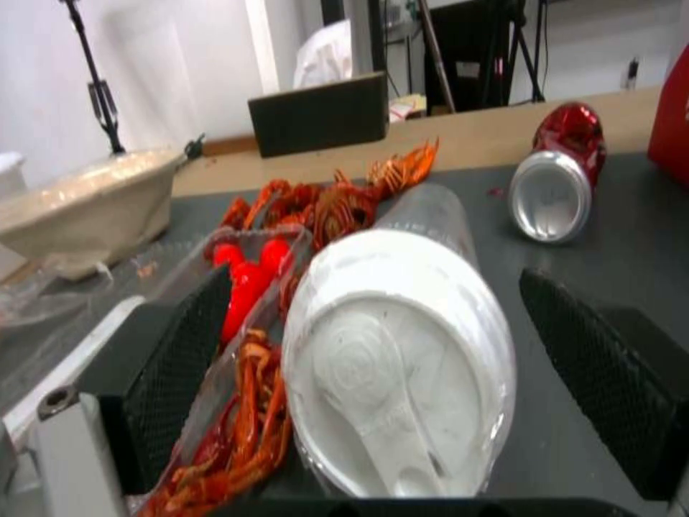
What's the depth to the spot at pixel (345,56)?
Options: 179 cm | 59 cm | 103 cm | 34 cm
59 cm

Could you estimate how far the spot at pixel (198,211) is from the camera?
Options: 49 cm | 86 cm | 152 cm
49 cm

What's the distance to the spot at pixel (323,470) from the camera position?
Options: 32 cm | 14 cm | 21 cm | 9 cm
14 cm

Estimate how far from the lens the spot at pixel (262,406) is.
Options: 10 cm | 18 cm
18 cm

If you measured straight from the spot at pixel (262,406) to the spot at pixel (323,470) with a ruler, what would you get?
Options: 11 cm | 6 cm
6 cm

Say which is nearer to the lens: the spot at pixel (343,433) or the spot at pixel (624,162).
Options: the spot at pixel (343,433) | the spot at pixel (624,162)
the spot at pixel (343,433)

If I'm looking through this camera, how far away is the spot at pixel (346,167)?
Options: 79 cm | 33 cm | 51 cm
51 cm

